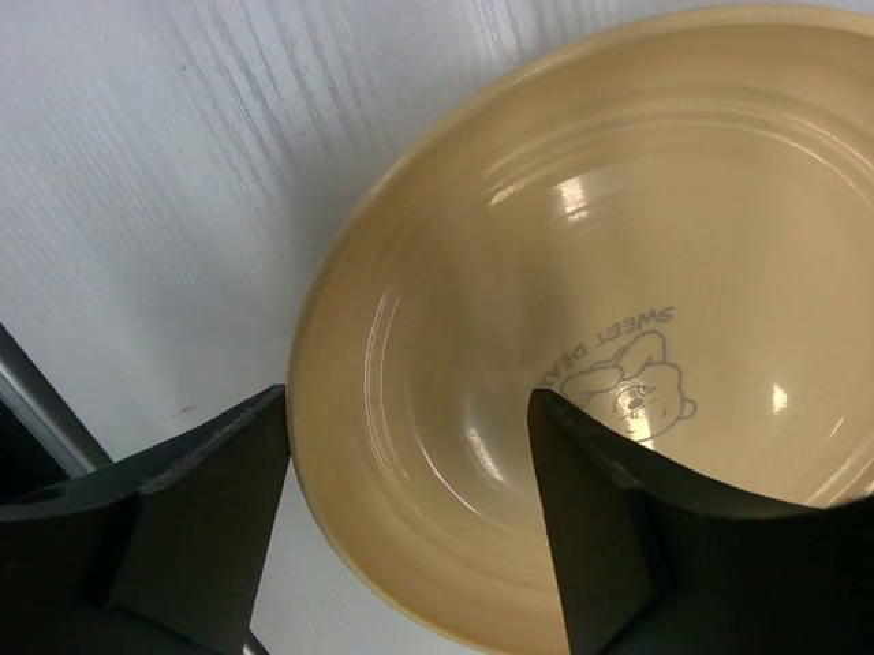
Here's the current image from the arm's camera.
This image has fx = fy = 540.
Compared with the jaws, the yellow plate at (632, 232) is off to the right.
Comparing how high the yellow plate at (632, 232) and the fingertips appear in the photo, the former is higher.
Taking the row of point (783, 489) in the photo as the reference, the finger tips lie above it.
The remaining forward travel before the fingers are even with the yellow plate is 2.7cm.
